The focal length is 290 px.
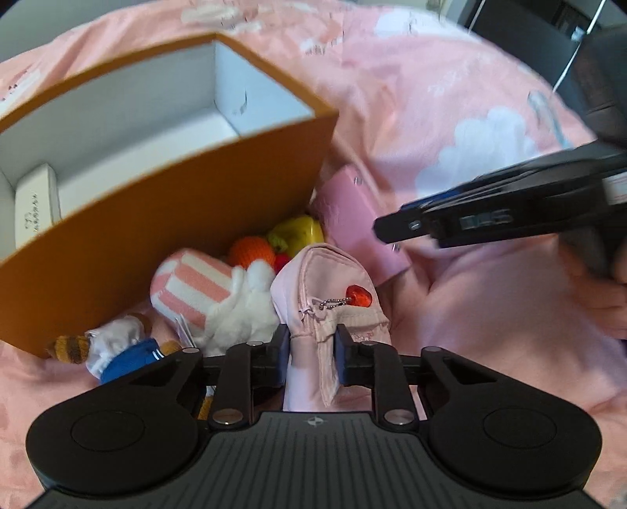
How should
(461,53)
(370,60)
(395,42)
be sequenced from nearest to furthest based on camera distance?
(461,53), (395,42), (370,60)

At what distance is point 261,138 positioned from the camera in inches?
6.32

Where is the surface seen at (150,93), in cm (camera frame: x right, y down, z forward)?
(-18.5, -18.8, 25.0)

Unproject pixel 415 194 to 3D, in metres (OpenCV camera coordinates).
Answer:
(0.089, -0.059, 0.246)

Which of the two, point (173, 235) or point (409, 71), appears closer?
point (173, 235)

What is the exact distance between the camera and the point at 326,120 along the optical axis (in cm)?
18.5

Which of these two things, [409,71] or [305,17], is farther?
[305,17]

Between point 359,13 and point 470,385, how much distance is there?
0.621 m

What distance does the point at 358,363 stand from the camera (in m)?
0.100

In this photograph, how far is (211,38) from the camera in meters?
0.242

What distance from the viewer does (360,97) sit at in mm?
243

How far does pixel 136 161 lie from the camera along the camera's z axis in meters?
0.263

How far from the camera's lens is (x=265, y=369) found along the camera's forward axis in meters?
0.095

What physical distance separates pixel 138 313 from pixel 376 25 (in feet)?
1.690

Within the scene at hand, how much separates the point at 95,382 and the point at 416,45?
475 millimetres

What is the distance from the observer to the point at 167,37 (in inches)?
12.79

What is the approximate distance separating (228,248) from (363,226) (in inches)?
4.26

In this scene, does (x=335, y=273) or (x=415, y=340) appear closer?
(x=335, y=273)

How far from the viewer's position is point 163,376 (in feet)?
0.257

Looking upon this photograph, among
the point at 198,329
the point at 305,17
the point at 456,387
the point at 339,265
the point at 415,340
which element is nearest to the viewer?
the point at 456,387

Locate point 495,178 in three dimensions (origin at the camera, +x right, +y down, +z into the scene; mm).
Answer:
(115, -53, 156)

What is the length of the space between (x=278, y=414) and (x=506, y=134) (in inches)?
11.03

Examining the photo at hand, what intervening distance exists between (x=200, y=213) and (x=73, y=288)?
3.84 inches
